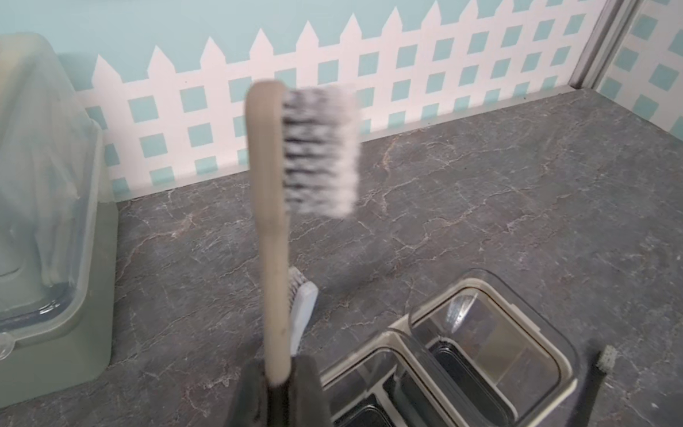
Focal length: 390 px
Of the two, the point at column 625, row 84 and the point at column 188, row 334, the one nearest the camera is the point at column 188, row 334.
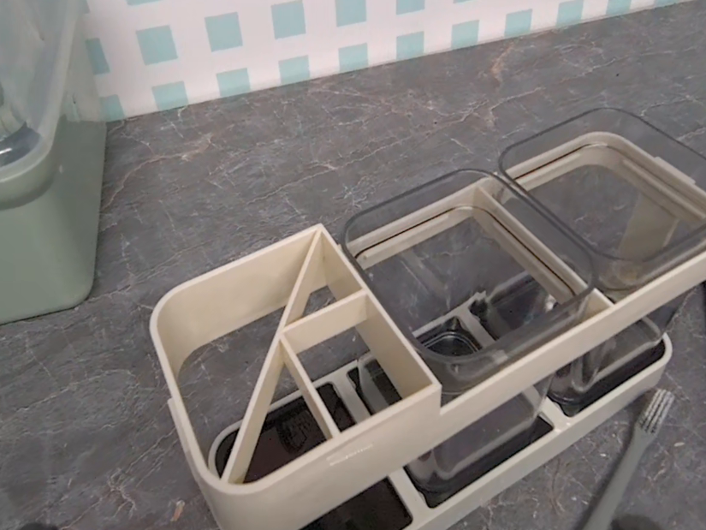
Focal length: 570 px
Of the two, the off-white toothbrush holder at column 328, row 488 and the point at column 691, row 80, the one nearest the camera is the off-white toothbrush holder at column 328, row 488.
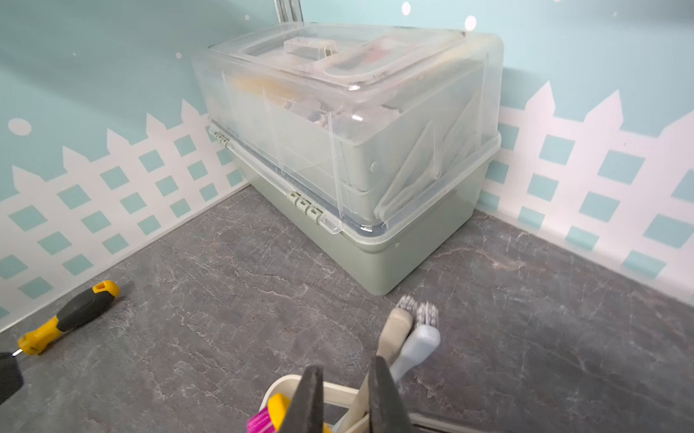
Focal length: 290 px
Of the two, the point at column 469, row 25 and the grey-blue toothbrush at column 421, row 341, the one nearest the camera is the grey-blue toothbrush at column 421, row 341.
